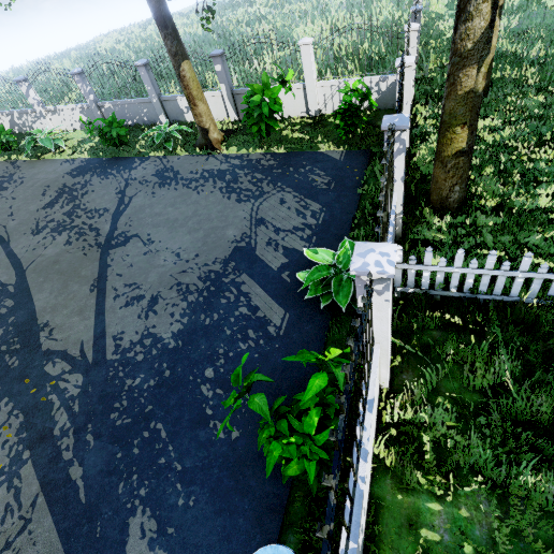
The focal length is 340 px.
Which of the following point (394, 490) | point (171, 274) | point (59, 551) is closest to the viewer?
point (394, 490)

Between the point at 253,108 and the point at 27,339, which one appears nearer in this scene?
the point at 27,339

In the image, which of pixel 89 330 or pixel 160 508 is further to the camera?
pixel 89 330

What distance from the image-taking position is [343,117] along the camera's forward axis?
9.86m

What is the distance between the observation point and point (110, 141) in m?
13.3

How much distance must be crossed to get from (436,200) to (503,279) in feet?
7.61

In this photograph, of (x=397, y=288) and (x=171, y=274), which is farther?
(x=171, y=274)

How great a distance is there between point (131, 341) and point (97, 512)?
269cm

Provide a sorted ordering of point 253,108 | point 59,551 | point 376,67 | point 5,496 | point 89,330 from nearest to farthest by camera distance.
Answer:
point 59,551
point 5,496
point 89,330
point 253,108
point 376,67

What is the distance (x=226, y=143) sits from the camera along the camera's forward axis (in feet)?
41.0

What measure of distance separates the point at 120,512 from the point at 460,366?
16.6ft

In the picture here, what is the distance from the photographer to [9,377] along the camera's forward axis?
22.5ft

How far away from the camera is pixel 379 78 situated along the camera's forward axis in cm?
1077

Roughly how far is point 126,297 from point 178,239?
1924mm

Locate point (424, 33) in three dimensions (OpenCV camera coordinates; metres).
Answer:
(7.75, -12.75, 16.65)

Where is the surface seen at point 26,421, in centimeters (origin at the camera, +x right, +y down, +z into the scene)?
(-409, 234, 612)

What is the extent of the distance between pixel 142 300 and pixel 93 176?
24.6 feet

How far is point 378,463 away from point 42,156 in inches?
687

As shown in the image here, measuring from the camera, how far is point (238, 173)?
10595 mm

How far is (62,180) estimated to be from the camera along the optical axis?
12.9m

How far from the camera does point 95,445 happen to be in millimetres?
5556

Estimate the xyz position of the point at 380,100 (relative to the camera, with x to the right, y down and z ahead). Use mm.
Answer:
(3604, -6129, 11267)

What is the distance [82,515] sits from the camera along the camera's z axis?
16.1 ft
